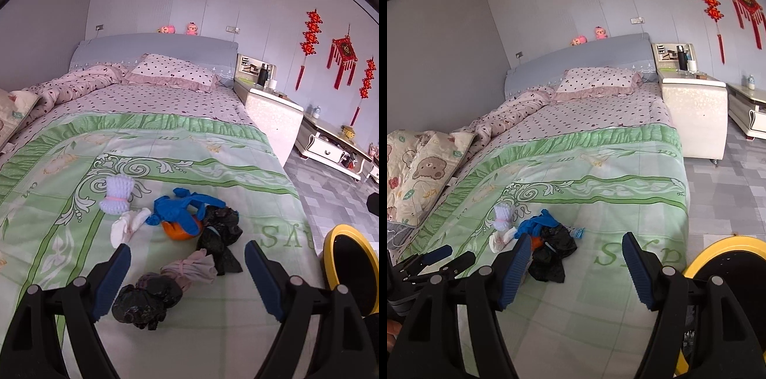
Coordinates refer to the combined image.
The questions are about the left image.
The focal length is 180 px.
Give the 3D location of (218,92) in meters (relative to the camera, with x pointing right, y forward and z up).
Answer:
(0.241, 1.333, 0.814)

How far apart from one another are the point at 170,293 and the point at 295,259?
24.3cm

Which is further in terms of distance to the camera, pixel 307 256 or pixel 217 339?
pixel 307 256

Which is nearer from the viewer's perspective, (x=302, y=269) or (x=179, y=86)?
(x=302, y=269)

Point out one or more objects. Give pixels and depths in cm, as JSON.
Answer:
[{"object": "black plastic bag", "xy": [221, 233], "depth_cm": 28.6}, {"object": "blue glove", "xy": [179, 211], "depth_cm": 27.9}, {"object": "bed", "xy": [41, 180], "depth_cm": 34.8}, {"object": "orange scrap", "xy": [177, 232], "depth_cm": 28.1}, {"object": "white sock", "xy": [127, 226], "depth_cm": 25.6}, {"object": "pink cloth wad", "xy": [193, 270], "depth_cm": 20.7}]

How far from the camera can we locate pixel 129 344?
0.154m

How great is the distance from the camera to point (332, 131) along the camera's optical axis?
160.9cm

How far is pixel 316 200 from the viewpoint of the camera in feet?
4.038

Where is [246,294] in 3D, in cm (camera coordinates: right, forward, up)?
(8.7, 22.7, -15.7)

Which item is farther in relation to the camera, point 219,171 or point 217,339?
point 219,171

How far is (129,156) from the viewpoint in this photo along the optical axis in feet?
1.540

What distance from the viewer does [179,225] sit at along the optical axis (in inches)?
11.11

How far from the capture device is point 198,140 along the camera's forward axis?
0.577 metres

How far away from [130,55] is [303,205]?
2189mm

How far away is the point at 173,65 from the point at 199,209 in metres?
1.607

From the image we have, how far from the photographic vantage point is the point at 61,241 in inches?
9.76

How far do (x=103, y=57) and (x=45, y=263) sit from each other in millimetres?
2208

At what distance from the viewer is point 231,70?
1.547 m
